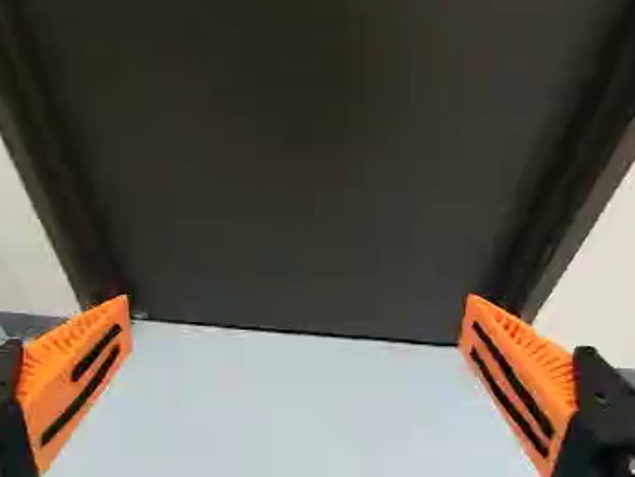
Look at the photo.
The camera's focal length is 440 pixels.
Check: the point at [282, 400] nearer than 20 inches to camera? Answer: no
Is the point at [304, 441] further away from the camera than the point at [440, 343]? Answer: no
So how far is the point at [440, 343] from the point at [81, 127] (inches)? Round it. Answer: 38
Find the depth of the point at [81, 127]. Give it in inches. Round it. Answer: 30
